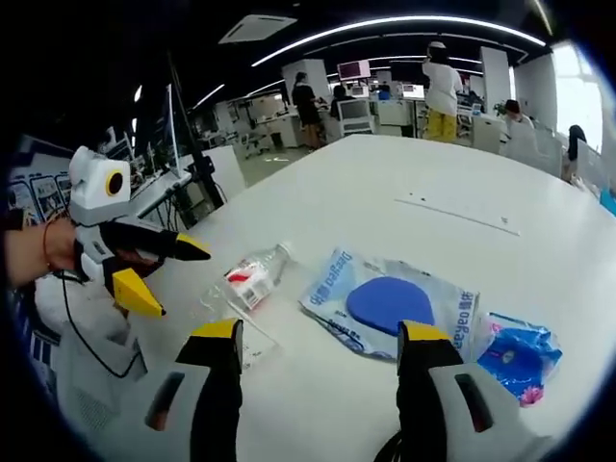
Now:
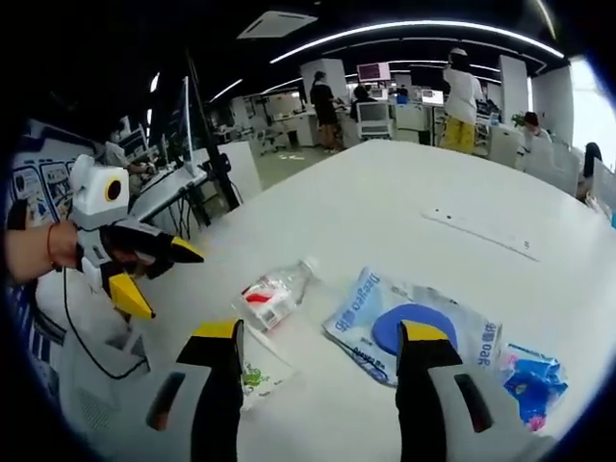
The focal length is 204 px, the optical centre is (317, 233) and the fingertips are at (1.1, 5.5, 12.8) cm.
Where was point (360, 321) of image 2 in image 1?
[334, 296]
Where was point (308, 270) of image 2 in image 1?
[285, 253]
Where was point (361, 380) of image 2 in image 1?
[337, 351]
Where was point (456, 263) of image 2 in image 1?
[430, 239]
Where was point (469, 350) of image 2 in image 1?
[446, 320]
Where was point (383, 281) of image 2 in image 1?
[355, 258]
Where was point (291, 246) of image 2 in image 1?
[270, 233]
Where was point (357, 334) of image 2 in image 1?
[332, 307]
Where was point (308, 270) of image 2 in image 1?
[285, 252]
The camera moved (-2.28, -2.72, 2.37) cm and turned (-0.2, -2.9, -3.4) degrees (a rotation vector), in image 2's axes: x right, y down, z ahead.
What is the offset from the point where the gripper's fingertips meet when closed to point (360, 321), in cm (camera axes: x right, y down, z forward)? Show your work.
Match in image 1: (334, 296)
Lens distortion: too large to triangulate
Estimated depth: about 22.9 cm
Right of the camera: about 5.2 cm
Down from the camera: about 10.8 cm
From the fingertips = (right, down, depth) - fingertips = (5.2, 10.8, 22.9) - (1.1, 5.5, 12.8) = (4.1, 5.3, 10.1) cm
Between the fingers? no
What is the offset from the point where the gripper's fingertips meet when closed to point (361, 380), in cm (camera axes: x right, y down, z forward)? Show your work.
Match in image 1: (337, 351)
Lens distortion: too large to triangulate
Estimated depth: about 17.7 cm
Right of the camera: about 4.8 cm
Down from the camera: about 16.2 cm
From the fingertips = (right, down, depth) - fingertips = (4.8, 16.2, 17.7) - (1.1, 5.5, 12.8) = (3.7, 10.7, 4.9) cm
Between the fingers? no
